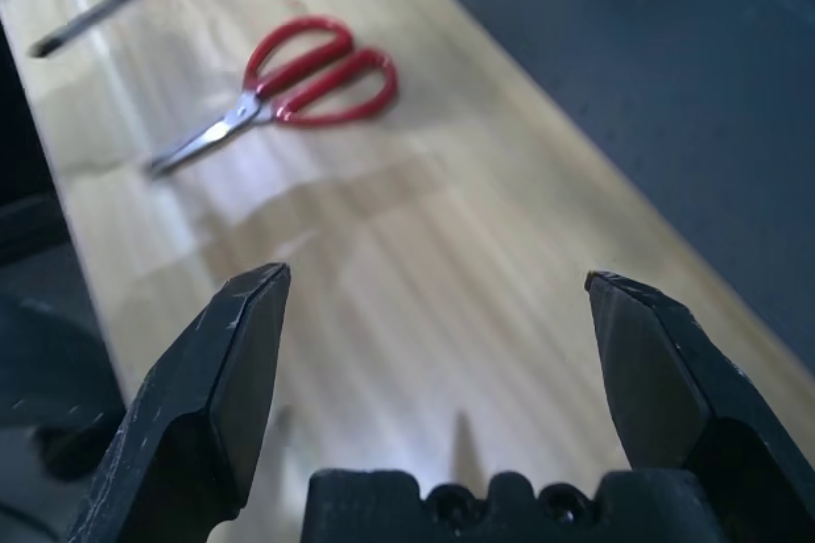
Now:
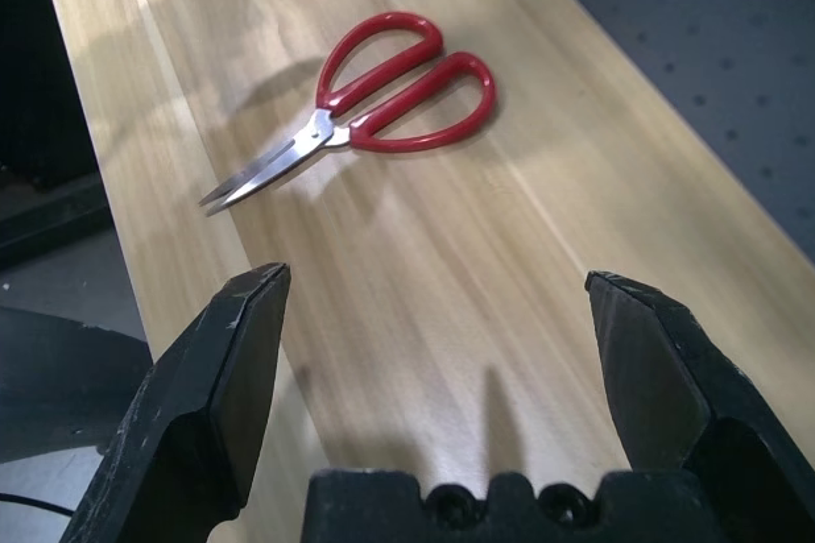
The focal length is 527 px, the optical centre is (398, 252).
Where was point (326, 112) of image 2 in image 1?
[252, 93]
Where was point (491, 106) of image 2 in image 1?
[393, 88]
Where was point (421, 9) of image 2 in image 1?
[335, 14]
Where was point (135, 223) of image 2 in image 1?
[78, 186]
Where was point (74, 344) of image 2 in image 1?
[12, 317]
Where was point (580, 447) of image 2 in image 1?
[469, 346]
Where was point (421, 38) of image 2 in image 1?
[335, 37]
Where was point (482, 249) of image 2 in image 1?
[387, 199]
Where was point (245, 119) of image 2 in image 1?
[180, 99]
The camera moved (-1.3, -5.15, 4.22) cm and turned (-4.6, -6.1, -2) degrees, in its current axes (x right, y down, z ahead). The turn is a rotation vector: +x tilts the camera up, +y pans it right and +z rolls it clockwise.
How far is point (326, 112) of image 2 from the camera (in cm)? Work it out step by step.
Same point in image 1: (252, 93)
Lens distortion: small
Without the rotation = (252, 93) rotated by (4.6, 6.1, 2) degrees = (314, 46)
Disparity in y = 46 − 112 = -66 px
Pixels from centre = 46 − 252 = -206 px
Depth = (focal length × move down − pixels from centre × move ahead) ÷ disparity = (527 × (-5.15) − (-206) × 4.22) ÷ (-66) = (-2714.05 − (-869.32)) ÷ (-66) = -1844.73 ÷ (-66) = 28.0 cm
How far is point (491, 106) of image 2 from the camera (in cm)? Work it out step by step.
Same point in image 1: (393, 88)
Lens distortion: small
Without the rotation = (393, 88) rotated by (4.6, 6.1, 2) degrees = (457, 40)
Disparity in y = 40 − 106 = -66 px
Pixels from centre = 40 − 252 = -212 px
Depth = (focal length × move down − pixels from centre × move ahead) ÷ disparity = (527 × (-5.15) − (-212) × 4.22) ÷ (-66) = (-2714.05 − (-894.64)) ÷ (-66) = -1819.41 ÷ (-66) = 27.6 cm
